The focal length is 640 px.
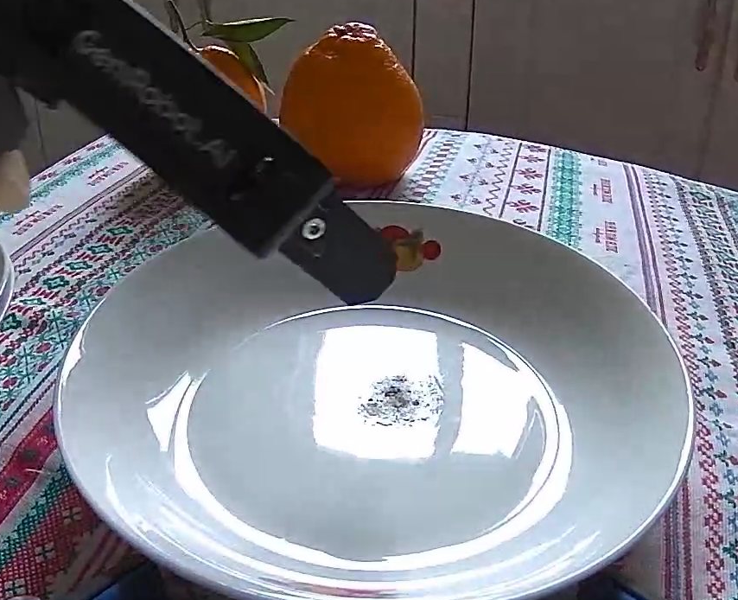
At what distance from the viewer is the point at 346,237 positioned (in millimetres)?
154

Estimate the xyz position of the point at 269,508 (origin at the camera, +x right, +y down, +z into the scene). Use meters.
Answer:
(-0.027, 0.056, 0.166)

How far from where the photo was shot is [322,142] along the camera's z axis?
34.1 cm

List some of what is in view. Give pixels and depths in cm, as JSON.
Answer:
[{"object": "white plate", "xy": [375, 411], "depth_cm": 20.0}]

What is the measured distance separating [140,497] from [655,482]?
0.405 feet

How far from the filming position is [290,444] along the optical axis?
0.618 feet

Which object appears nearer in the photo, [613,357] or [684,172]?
[613,357]

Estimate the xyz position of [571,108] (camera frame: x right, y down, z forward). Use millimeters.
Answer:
(306, -303, 930)

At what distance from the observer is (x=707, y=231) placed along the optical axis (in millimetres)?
348

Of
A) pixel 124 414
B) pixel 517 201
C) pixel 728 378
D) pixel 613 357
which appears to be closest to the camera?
pixel 124 414

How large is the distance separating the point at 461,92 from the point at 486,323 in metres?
0.810

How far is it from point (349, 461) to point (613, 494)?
0.248 ft

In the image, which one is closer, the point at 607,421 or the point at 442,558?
the point at 442,558

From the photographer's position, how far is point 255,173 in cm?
11.7

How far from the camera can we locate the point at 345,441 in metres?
0.189

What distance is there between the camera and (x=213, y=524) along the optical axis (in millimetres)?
153

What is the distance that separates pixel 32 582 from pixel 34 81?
123 millimetres

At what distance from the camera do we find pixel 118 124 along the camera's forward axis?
0.106 metres
